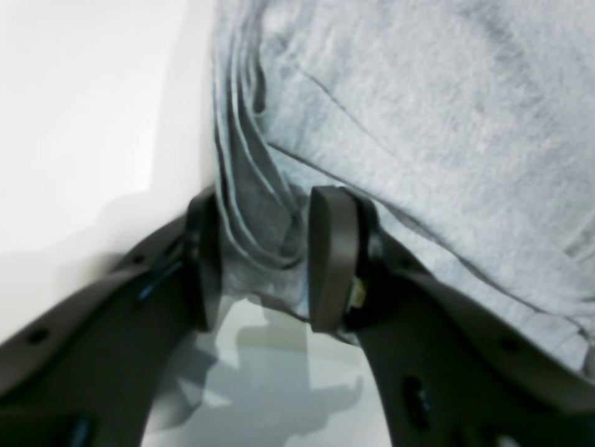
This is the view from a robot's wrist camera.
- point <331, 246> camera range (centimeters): 8.6
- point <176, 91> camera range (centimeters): 10.6
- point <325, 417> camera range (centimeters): 16.3
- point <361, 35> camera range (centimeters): 13.9
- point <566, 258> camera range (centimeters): 27.9
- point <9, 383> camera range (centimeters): 4.5
